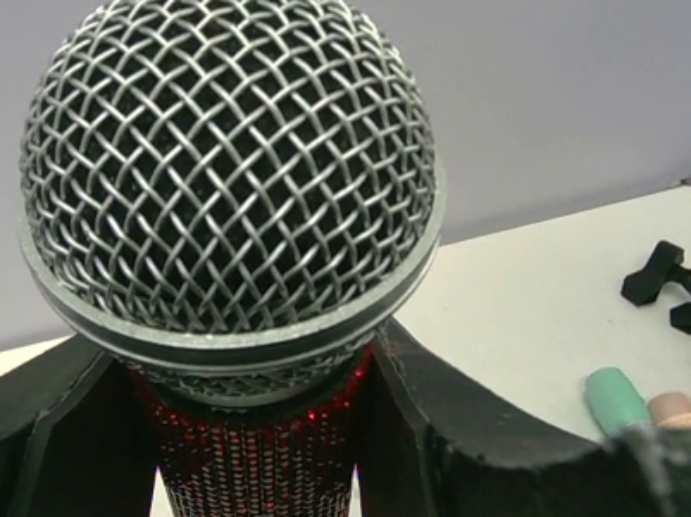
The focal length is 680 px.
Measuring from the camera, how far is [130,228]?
0.259 feet

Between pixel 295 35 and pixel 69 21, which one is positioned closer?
pixel 295 35

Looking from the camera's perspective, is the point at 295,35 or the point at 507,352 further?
the point at 507,352

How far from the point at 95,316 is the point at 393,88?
0.048m

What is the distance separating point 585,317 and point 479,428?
2.406ft

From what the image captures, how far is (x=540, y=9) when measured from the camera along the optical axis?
675 mm

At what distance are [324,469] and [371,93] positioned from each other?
0.061 meters

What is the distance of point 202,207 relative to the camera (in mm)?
77

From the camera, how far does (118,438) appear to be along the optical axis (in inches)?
2.72

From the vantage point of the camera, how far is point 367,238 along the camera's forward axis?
8.4cm

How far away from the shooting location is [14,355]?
0.660 m

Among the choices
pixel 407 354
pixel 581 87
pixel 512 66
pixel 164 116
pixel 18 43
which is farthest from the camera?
pixel 581 87

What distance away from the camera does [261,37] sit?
8.2 cm

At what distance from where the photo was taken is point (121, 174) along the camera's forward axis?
7.8 centimetres

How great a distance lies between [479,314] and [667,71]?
37.0cm

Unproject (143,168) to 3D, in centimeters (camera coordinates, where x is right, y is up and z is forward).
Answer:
(-2.4, 1.1, 7.8)

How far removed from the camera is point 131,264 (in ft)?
0.263

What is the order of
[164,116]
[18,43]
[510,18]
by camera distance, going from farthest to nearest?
[510,18] > [18,43] > [164,116]

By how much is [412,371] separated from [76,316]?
0.052 meters

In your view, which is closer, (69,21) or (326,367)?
(326,367)

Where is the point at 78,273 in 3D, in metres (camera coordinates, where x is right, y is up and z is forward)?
(-0.034, -0.002, 0.083)

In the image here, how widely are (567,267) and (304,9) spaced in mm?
795

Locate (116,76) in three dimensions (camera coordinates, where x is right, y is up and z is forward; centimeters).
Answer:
(-2.8, 2.2, 8.0)
